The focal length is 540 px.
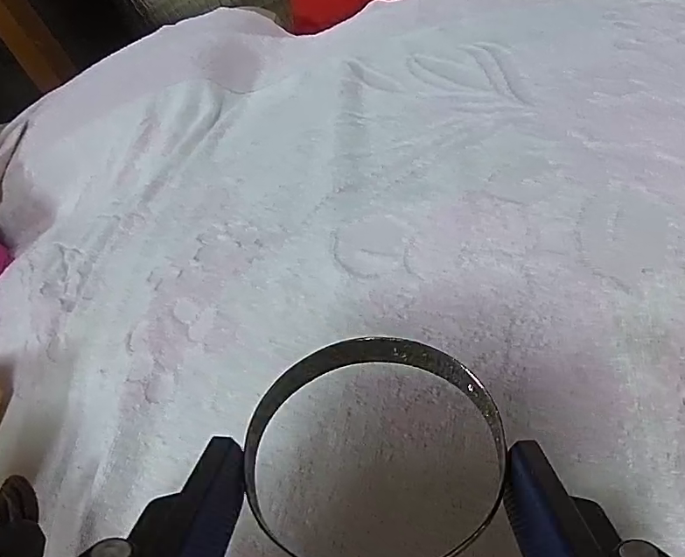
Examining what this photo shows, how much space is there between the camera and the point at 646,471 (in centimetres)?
14.1

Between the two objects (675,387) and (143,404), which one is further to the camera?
(143,404)

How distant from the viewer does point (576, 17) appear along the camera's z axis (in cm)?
35.0

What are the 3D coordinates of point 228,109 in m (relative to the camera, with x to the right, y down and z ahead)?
(-0.114, -0.168, 0.510)

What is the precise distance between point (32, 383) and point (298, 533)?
0.267 metres

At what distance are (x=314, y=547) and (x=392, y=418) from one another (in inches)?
2.09

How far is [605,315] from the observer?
184mm

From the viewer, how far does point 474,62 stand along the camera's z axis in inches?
13.89

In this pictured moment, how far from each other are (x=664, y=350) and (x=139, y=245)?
351 millimetres

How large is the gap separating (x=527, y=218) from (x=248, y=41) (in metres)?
0.469

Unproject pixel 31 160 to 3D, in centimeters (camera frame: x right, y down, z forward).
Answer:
(-41.5, -16.1, 62.0)

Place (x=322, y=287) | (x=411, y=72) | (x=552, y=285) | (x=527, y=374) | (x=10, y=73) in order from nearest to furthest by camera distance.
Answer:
1. (x=527, y=374)
2. (x=552, y=285)
3. (x=322, y=287)
4. (x=411, y=72)
5. (x=10, y=73)

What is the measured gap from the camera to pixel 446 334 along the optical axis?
0.209m

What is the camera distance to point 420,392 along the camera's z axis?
18.4cm

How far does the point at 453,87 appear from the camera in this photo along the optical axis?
33.8cm

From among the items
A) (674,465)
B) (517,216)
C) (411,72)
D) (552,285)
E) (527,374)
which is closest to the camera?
(674,465)

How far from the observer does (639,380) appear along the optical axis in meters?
0.162

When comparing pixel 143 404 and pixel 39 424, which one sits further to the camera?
pixel 39 424

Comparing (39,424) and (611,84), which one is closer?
(611,84)

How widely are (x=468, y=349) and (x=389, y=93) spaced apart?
0.770 ft

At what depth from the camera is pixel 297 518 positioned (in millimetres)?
174

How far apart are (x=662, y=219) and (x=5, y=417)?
42.1cm

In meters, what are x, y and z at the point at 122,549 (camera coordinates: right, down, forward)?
(-0.037, 0.044, 0.076)
